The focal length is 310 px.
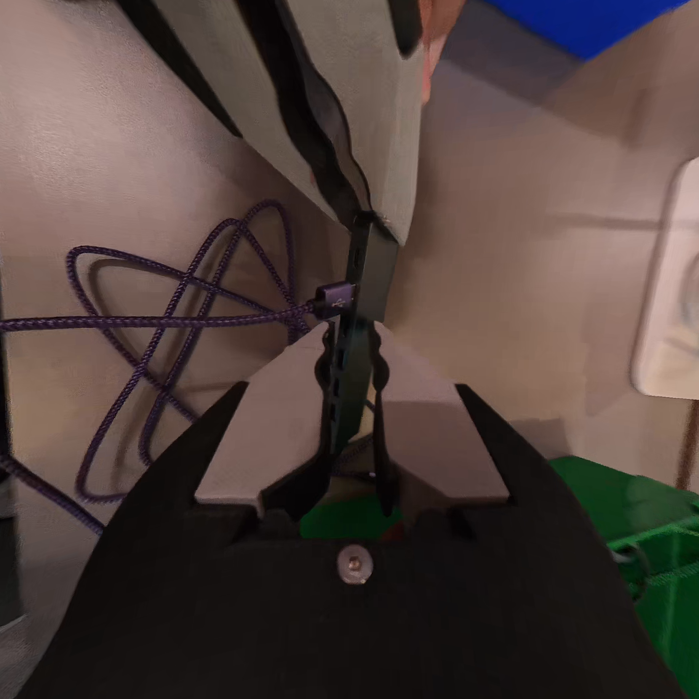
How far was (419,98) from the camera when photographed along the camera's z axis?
8.9 cm

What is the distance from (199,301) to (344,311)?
0.325ft

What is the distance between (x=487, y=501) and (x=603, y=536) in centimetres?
17.4

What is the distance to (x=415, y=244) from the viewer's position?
21.8cm

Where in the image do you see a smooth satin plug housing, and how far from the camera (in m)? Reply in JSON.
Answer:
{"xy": [335, 300], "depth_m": 0.131}

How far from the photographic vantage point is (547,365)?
26.6 centimetres

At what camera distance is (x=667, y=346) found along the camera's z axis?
0.302 metres

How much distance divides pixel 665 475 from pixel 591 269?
10.20 inches

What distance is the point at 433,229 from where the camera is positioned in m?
0.221

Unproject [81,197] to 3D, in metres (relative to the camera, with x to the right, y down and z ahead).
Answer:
(-0.139, -0.079, 0.163)

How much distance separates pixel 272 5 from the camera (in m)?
0.091

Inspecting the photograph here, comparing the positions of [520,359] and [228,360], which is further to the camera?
[520,359]

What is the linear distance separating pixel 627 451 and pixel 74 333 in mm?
471

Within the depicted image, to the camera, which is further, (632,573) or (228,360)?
(632,573)

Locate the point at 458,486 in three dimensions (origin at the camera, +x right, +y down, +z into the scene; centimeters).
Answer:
(2.3, 2.9, 6.5)

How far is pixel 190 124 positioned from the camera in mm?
173

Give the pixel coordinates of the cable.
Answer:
[153,323]

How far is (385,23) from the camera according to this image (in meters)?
0.074
